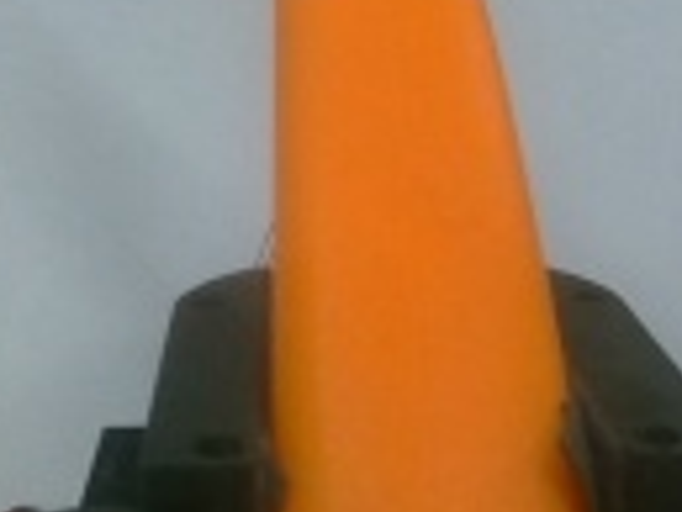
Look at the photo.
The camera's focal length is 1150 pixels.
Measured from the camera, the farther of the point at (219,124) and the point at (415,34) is the point at (219,124).
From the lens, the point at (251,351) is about 3.6 inches away.
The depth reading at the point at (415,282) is 3.5 inches.
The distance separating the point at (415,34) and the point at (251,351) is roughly 1.2 inches.
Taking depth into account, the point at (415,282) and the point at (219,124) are 6.1 inches apart.
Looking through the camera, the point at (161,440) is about 3.1 inches away.
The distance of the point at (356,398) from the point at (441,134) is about 0.9 inches.
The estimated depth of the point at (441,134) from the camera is 3.7 inches.
